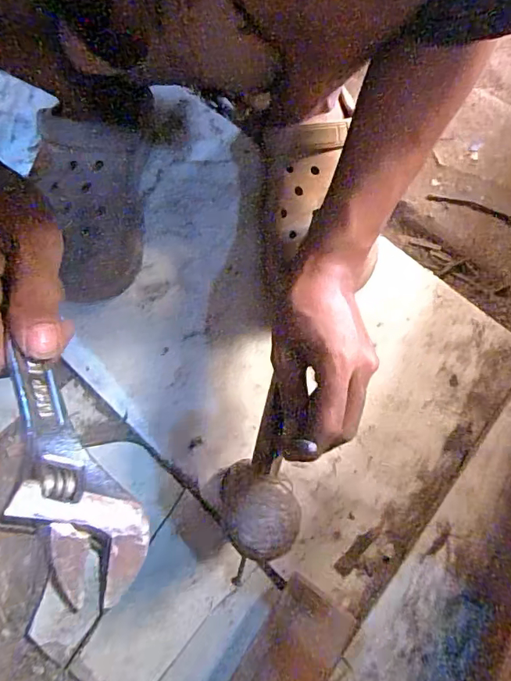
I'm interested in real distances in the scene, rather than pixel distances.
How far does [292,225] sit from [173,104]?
249 mm

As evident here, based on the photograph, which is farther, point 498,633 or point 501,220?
point 501,220

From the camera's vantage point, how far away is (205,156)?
53.8 cm

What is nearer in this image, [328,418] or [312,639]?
[328,418]

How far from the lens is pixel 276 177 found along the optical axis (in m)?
0.444

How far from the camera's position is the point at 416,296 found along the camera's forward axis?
0.476m

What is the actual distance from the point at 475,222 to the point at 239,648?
45.4 cm

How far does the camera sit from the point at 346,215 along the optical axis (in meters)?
0.327

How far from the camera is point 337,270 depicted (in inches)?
13.24

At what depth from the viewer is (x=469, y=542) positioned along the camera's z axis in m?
0.410

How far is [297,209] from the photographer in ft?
1.393

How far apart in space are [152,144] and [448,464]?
45.6cm

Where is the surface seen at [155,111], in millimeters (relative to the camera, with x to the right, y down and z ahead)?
(-116, -268, 535)

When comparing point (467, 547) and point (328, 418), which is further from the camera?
point (467, 547)

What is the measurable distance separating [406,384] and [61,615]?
1.133 feet

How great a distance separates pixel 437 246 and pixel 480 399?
0.167 metres

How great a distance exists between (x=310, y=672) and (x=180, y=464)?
0.606 ft

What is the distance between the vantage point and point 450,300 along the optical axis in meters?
0.470

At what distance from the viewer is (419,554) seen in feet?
1.361

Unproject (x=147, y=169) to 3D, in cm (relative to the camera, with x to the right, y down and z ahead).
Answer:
(-12.2, -19.5, 52.9)

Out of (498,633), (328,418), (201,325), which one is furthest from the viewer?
(201,325)

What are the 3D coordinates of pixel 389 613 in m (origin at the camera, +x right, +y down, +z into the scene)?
(0.108, 0.214, 0.405)

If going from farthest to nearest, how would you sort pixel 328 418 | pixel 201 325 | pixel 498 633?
pixel 201 325 > pixel 498 633 > pixel 328 418
